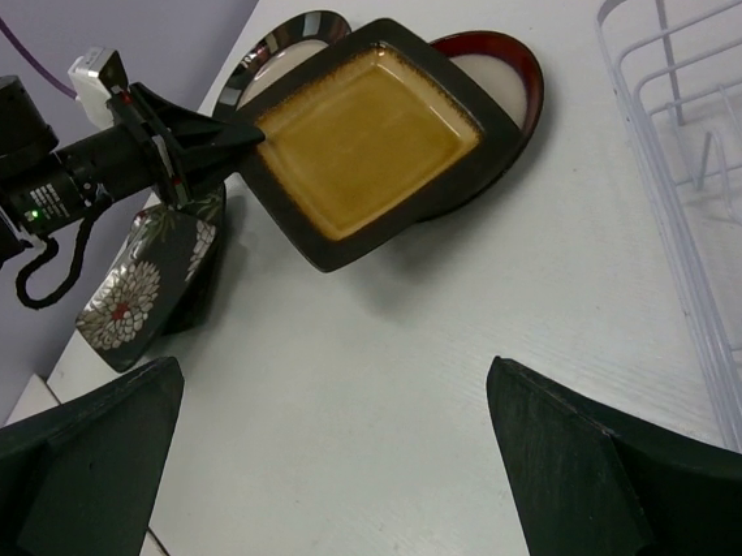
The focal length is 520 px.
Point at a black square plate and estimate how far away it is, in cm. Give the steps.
Pixel: (333, 229)
Edge pixels: (264, 206), (466, 77)
Span in the image = √((466 − 264)² + (206 − 77)²) = 240 px
Real span ≈ 19.6 cm
Distance from the camera = focal length × real span / span in the image = 520 × 19.6 / 240 = 42.5 cm
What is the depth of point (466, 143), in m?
0.40
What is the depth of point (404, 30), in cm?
45.7
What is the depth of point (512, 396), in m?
0.13
